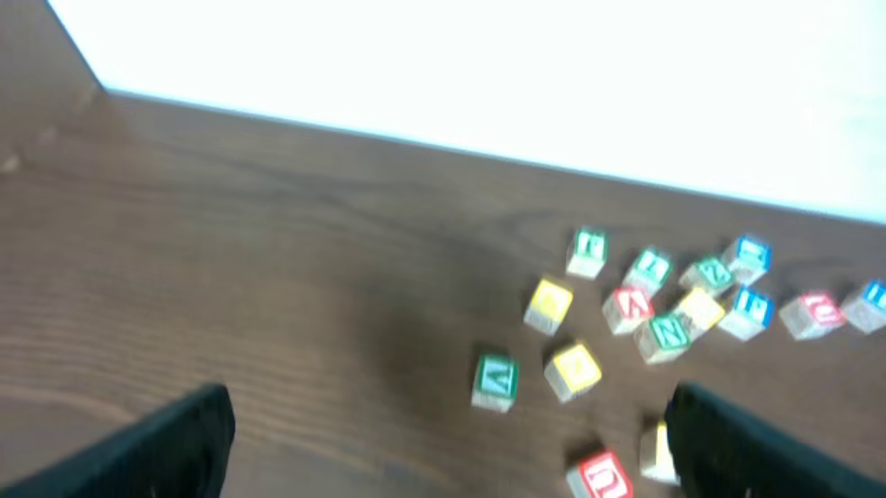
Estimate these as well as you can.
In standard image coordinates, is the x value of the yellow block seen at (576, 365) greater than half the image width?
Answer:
yes
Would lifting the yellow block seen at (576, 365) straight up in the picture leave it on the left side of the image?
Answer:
no
